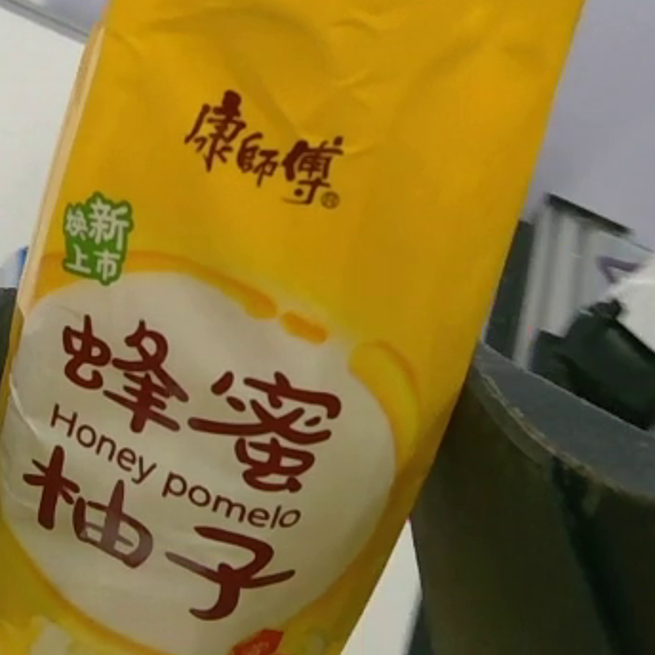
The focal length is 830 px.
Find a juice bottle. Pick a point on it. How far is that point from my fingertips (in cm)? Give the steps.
Where the fingertips would meet: pixel (205, 307), depth: about 14.9 cm
Juice bottle: pixel (330, 42), depth: about 7.6 cm
Forward = object depth - fingertip depth = 7.6 - 14.9 = -7.3 cm
Right of the fingertips: about 1.4 cm
Down from the fingertips: about -3.3 cm
Distance = sqrt(forward^2 + right^2 + down^2) = sqrt((-7.3)^2 + 1.4^2 + (-3.3)^2) = 8.1 cm
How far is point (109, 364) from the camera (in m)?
0.086
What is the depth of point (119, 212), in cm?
8.3
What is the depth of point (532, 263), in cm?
79.3
